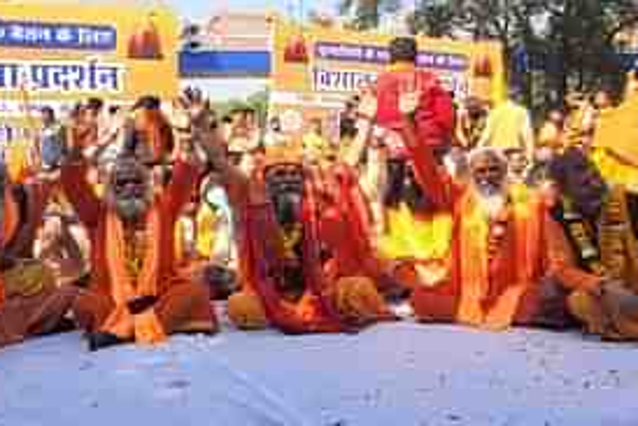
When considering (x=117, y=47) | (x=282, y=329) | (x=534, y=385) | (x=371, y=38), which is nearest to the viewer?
(x=534, y=385)

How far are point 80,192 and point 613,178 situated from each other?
2.97m

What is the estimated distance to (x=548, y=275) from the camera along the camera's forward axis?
4.29m

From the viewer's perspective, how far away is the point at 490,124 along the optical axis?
768 centimetres

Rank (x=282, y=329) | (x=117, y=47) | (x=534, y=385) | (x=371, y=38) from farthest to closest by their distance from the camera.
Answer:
(x=371, y=38) → (x=117, y=47) → (x=282, y=329) → (x=534, y=385)

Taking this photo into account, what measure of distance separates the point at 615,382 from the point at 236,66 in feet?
39.1

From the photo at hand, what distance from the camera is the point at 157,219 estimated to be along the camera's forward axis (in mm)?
4339

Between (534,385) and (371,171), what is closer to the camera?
(534,385)

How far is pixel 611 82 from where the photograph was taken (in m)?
24.0

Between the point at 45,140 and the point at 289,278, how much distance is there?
19.8 ft

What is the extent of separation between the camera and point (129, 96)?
37.5 ft

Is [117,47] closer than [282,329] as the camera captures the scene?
No

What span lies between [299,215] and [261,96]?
14035 millimetres

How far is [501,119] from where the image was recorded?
757 cm

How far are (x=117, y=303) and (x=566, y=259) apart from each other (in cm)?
220

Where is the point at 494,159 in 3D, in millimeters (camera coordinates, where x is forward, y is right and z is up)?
(5089, 1047, 325)

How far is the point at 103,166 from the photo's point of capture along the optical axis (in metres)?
5.03

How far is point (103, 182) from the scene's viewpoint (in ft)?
15.5

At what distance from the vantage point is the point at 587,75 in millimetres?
24311

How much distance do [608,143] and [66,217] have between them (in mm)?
3522

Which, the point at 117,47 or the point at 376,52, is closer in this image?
the point at 117,47

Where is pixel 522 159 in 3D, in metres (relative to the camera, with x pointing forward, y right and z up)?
(7.42, 1.77, 0.47)

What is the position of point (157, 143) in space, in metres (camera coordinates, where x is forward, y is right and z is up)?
(6.10, -1.17, 0.51)
